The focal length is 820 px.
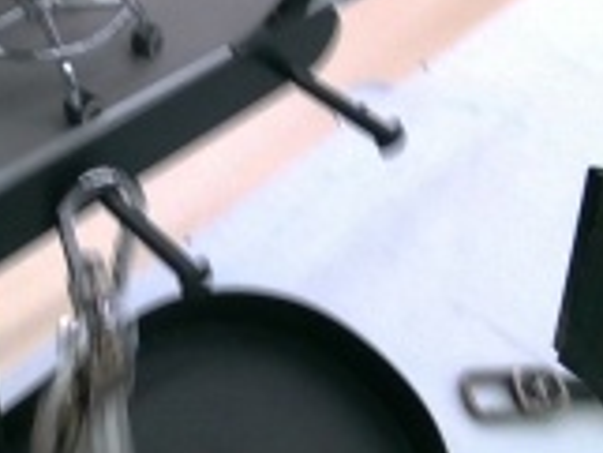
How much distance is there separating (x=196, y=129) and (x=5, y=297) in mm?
223

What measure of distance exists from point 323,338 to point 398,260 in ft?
0.24

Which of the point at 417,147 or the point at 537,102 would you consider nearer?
the point at 417,147

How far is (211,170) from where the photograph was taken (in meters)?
0.47

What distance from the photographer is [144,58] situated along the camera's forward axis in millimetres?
1411

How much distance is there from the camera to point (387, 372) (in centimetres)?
35.7

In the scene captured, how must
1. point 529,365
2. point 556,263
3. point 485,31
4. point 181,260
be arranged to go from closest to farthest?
point 181,260 < point 529,365 < point 556,263 < point 485,31

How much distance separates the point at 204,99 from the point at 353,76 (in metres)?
0.33

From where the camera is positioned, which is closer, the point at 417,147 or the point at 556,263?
the point at 556,263

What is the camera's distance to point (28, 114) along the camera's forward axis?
129.2cm

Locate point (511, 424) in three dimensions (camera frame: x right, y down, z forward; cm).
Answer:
(8.5, 8.3, 38.3)

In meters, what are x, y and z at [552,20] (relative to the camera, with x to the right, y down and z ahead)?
(0.159, -0.136, 0.570)

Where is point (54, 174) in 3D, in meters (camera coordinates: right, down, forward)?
(-0.056, -0.012, 0.180)

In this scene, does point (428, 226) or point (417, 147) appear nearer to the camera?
point (428, 226)

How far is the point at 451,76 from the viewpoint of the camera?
1.707 feet

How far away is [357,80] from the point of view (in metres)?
0.54

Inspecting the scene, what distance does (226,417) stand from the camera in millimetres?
356

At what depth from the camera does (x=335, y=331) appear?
1.195 ft

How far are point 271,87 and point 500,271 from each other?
232 mm

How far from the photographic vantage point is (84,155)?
185 millimetres

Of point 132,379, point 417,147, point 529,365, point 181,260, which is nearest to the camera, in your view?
point 181,260

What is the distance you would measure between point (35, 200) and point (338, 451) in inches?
8.47

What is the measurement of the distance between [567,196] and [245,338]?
20.0 cm
